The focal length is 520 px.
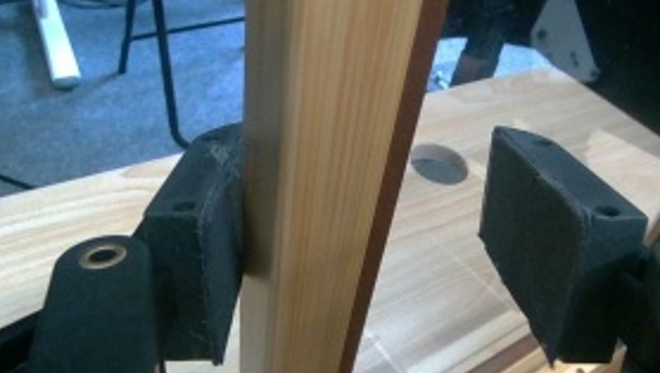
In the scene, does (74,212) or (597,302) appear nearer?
(597,302)

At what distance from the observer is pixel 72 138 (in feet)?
3.97

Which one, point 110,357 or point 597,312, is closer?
point 110,357

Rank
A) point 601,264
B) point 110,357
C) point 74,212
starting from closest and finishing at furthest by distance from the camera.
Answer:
point 110,357
point 601,264
point 74,212

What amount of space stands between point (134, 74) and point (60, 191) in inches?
46.18

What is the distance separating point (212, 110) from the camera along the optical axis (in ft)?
4.41

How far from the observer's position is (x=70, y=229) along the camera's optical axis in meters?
0.32

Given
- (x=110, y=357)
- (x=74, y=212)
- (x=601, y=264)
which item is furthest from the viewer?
(x=74, y=212)

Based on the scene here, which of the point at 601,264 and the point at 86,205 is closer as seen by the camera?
the point at 601,264

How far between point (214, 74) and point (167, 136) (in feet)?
0.94

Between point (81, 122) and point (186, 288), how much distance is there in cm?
132.7

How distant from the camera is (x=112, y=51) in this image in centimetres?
148.1

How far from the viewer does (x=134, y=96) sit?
53.08 inches

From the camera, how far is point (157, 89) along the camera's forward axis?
1384mm

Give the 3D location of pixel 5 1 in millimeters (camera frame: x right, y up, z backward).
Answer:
(-1032, 588, -1577)

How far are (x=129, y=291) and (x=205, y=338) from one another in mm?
21

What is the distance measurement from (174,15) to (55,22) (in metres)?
0.36

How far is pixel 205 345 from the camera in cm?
8.0

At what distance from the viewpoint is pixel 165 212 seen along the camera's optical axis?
73 mm

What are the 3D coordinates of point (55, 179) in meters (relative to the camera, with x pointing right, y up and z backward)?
(-0.600, 0.016, -1.117)

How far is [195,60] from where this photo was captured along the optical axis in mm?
1492

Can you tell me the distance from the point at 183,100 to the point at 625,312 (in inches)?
54.12

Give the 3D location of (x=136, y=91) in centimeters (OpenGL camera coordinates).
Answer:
(-52.2, 25.6, -136.5)
